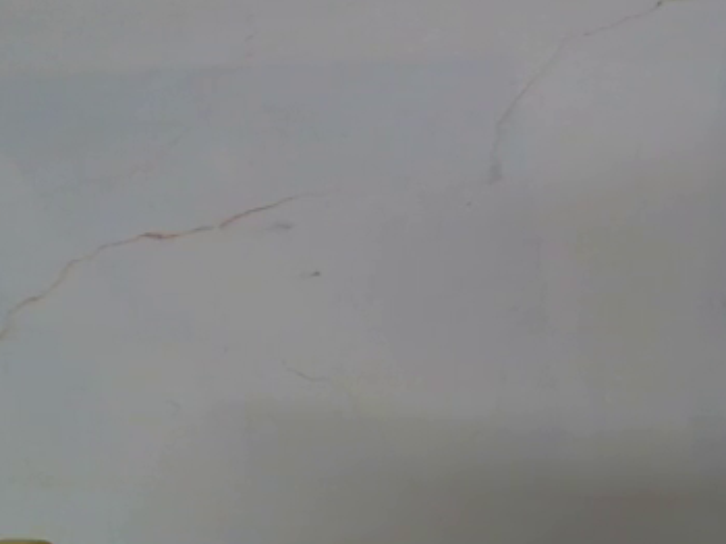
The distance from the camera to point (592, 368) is 19.2 cm.
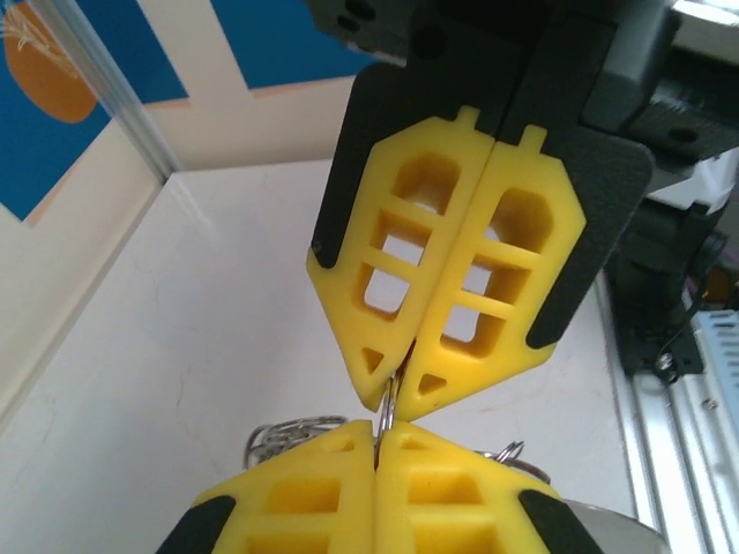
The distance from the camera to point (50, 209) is 66.8 cm.
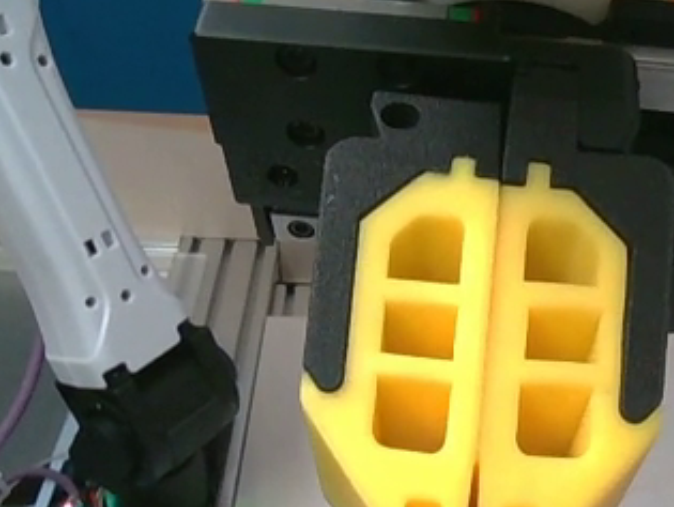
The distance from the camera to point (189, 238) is 80.7 cm.
